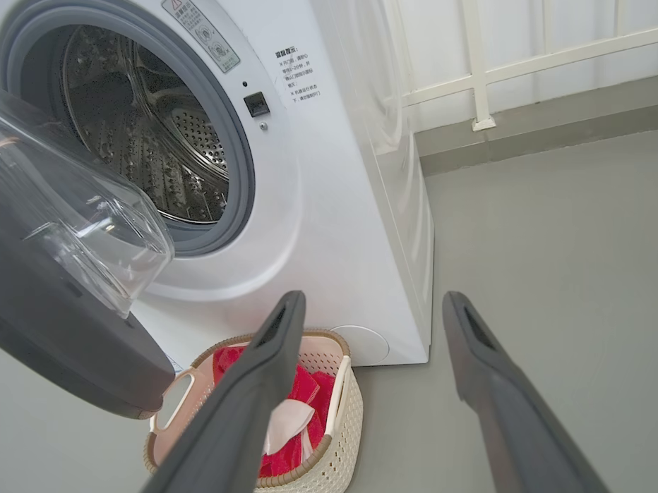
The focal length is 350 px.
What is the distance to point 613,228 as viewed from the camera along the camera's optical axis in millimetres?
648

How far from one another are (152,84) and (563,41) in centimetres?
109.6

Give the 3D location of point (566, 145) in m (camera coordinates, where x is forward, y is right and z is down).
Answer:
(0.935, 0.692, -0.296)

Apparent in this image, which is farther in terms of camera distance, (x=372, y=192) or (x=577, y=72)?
(x=577, y=72)

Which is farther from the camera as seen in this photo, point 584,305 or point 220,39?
point 584,305

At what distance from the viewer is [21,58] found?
413 millimetres

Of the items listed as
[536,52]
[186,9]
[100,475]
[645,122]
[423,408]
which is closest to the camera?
[186,9]

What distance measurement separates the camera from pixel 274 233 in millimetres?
486

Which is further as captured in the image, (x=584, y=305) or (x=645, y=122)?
(x=645, y=122)

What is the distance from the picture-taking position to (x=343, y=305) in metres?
0.52

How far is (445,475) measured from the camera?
17.41 inches

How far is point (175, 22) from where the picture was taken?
34.7cm

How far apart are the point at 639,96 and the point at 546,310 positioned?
799 mm

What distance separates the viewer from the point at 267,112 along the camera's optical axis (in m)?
0.38

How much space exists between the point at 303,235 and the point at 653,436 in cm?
50.2

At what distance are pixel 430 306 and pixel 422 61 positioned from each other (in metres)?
0.83

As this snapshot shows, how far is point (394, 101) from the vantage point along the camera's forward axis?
1.864 feet

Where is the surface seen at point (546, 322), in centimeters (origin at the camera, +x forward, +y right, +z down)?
(55.3, 36.8, 12.9)

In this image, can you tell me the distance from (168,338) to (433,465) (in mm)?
521

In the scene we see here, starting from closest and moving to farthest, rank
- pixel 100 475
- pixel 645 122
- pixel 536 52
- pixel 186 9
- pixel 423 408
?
pixel 186 9 < pixel 423 408 < pixel 100 475 < pixel 645 122 < pixel 536 52

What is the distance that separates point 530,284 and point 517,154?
21.24 inches

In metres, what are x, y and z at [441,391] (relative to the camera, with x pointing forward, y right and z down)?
(0.536, 0.179, 0.231)

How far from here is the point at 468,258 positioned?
75.0 cm
